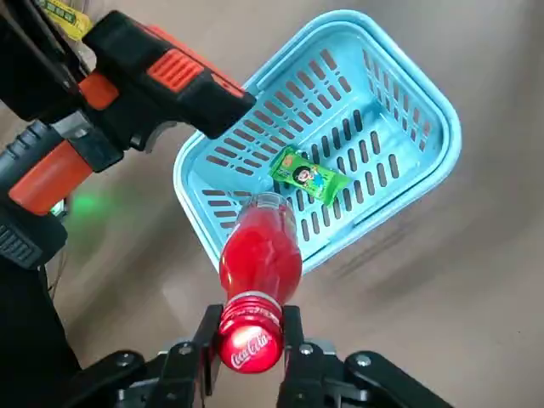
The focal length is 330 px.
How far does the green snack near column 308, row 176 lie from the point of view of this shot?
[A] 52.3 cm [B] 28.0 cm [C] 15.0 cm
[A] 52.3 cm

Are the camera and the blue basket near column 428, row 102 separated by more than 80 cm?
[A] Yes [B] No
[B] No

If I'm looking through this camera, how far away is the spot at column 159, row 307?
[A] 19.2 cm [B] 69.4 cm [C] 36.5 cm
[B] 69.4 cm

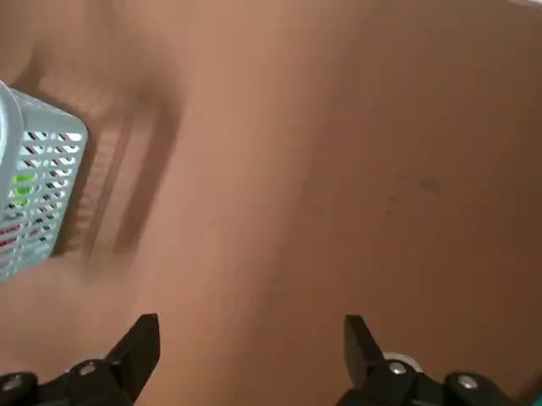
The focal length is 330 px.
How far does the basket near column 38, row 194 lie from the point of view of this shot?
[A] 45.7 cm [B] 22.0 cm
[A] 45.7 cm

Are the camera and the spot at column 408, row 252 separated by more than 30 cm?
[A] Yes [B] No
[A] Yes

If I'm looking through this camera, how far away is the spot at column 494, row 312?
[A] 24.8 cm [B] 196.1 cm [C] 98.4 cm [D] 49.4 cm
[D] 49.4 cm

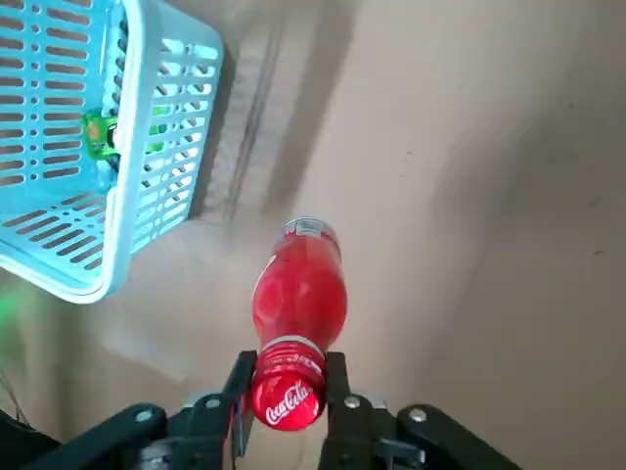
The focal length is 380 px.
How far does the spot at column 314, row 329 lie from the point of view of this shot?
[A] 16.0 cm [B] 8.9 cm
[A] 16.0 cm

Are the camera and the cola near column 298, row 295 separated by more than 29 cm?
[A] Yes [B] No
[B] No

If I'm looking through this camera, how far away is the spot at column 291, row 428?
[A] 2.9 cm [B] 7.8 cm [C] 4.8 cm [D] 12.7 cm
[D] 12.7 cm

